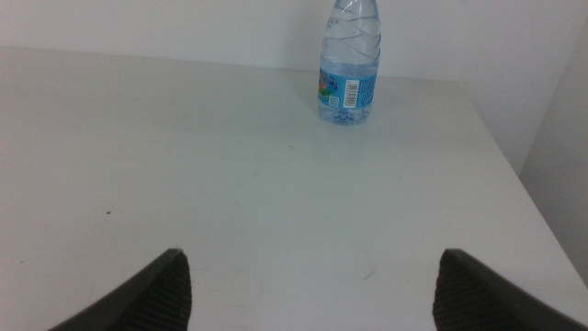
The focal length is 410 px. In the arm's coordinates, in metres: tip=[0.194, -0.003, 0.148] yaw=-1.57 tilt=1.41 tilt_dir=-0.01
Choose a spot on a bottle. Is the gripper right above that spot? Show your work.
Bottle: at (350, 54)
Where the gripper would land: below the image
Error right in the image ~ 0.054 m
Error up in the image ~ 0.356 m
Image right, in the arm's axes = (cos(yaw), sin(yaw)) = (cos(-1.57), sin(-1.57)) = (0.001, -1.000)
Image up, in the arm's axes = (-sin(yaw), cos(yaw)) = (1.000, 0.001)
Move = error right * image right + error up * image up = 0.054 * (0.001, -1.000) + 0.356 * (1.000, 0.001) = (0.356, -0.054) m
New position = tip + move = (0.194, -0.003) + (0.356, -0.054) = (0.550, -0.057) m
Distance to move = sqrt(0.356**2 + (-0.054)**2) = 0.360 m
Lined up (within 0.02 m)? 0.360 >= 0.02, so no
